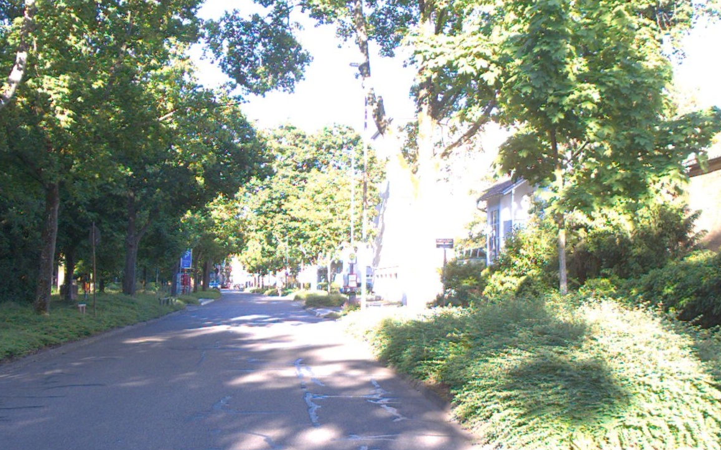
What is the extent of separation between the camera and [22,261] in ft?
145

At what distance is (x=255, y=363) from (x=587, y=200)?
27.4 ft

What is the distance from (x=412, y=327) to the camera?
60.8ft

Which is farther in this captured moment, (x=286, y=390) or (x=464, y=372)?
(x=286, y=390)

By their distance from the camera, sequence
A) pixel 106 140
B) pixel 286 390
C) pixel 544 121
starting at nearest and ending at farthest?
1. pixel 544 121
2. pixel 286 390
3. pixel 106 140

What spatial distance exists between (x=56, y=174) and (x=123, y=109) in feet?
13.0

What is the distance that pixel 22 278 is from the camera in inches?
1789

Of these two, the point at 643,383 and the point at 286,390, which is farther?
the point at 286,390

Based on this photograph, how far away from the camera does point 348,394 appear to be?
1419cm

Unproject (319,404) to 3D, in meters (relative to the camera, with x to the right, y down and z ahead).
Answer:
(-0.53, 2.20, 12.83)

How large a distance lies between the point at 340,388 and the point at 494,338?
336 centimetres

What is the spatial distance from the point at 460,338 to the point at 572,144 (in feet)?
9.85

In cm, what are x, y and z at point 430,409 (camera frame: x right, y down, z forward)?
(88, 223, 1271)

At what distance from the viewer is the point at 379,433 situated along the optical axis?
10498 mm

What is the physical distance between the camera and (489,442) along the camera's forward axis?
10.0 m

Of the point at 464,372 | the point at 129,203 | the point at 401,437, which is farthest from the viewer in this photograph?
the point at 129,203

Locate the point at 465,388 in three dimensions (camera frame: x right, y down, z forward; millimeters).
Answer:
(1246, 1857, 11991)

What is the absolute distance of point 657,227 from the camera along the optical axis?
931 inches

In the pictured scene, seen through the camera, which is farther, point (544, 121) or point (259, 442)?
point (544, 121)

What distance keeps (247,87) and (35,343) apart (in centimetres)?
1200

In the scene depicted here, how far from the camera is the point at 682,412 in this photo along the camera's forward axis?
8.60 m

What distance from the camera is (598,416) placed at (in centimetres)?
873

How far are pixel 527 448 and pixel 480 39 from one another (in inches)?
272
